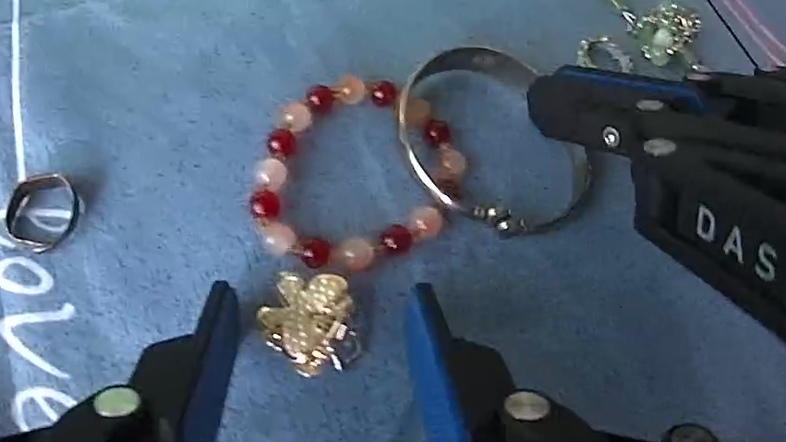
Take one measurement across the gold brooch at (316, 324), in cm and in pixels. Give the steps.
Real size ≈ 2.2 cm
Edge pixels: (256, 324), (353, 324)
Size in pixels = 353 − 256 = 97 px
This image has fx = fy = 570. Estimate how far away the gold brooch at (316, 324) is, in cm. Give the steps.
Depth = focal length × real size / size in pixels = 570 × 2.2 / 97 = 12.9 cm
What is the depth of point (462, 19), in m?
0.192
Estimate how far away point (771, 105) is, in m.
0.119
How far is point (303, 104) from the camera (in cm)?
16.2
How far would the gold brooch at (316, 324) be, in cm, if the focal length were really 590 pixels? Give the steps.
Depth = focal length × real size / size in pixels = 590 × 2.2 / 97 = 13.4 cm
